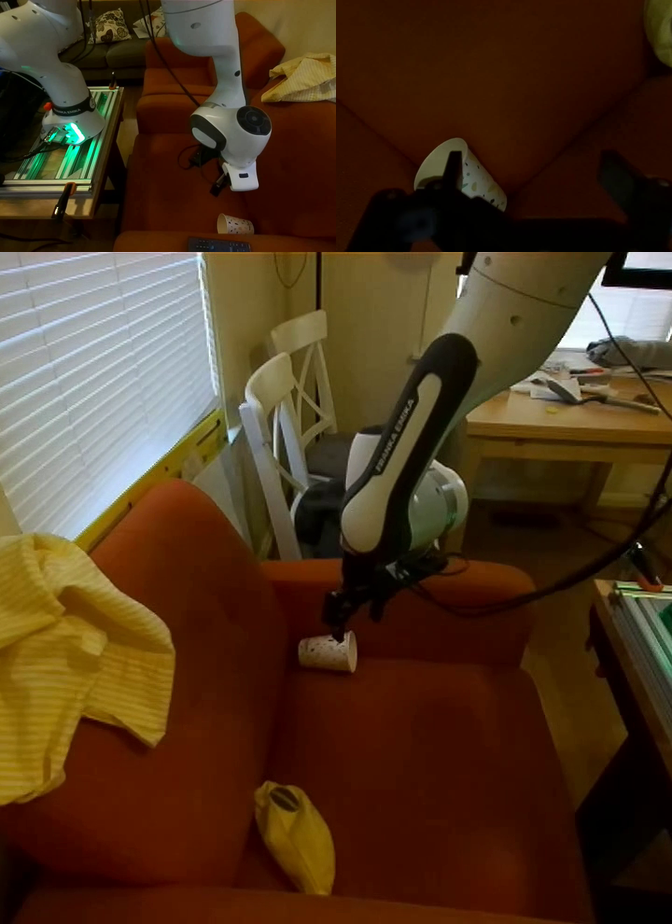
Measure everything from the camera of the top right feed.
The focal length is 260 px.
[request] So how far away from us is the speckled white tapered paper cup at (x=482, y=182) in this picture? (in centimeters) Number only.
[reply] 32.5
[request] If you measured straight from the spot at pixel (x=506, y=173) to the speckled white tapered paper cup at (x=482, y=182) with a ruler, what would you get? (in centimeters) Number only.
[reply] 8.3
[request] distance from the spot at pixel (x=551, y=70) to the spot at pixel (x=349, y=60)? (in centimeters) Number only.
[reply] 25.7
